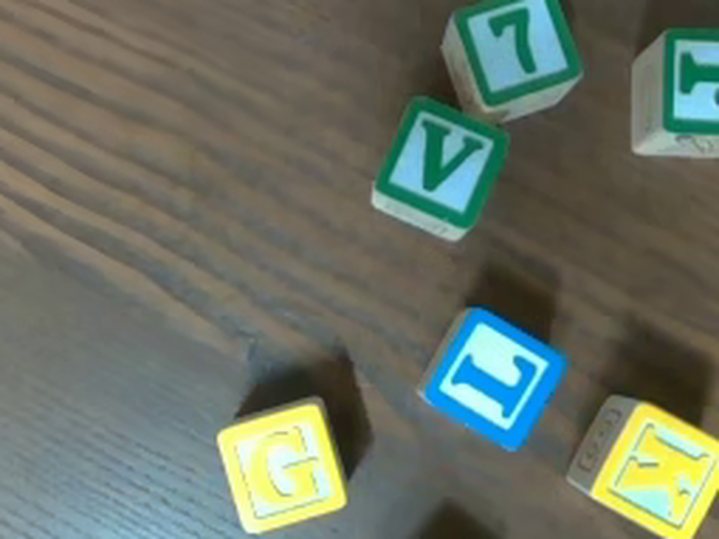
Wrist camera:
1. Depth to the yellow block at [280, 464], please. (in millimeters)
255 mm
2. Is the breadth of the cube at [506, 43] smaller than 20 mm?
No
3. I'd like to know the width of the yellow block at [280, 464]. (in millimeters)
31 mm
